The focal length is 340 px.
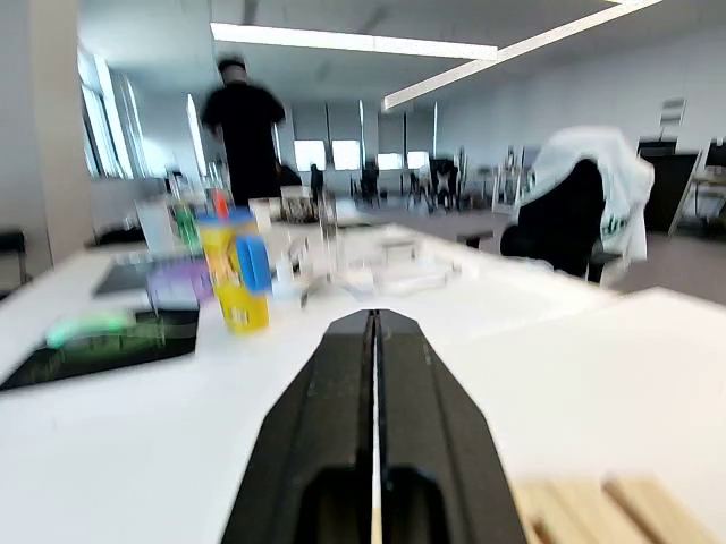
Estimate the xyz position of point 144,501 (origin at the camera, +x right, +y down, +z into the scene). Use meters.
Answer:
(-0.196, 0.178, 0.299)

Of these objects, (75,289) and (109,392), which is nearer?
(109,392)

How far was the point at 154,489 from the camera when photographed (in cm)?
31.1

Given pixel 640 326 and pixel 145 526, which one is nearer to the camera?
pixel 145 526

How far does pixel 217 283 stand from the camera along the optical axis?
54.6 centimetres

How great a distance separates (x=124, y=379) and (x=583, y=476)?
554 mm

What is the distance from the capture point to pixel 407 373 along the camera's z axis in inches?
2.62

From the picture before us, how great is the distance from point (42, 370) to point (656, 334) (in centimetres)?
91.4

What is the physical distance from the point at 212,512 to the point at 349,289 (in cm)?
50.8

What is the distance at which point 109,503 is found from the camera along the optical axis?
0.977ft

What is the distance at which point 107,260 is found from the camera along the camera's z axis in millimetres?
1090

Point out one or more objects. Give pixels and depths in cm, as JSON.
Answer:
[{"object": "yellow bottle", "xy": [239, 283], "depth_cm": 53.5}]

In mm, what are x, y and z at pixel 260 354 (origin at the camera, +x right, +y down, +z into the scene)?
(-166, 86, 518)

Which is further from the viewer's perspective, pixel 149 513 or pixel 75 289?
pixel 75 289

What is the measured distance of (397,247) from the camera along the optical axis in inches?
43.82

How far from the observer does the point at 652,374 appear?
43.4 cm

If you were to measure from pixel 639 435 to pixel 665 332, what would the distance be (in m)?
0.274

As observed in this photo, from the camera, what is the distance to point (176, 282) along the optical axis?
2.263ft
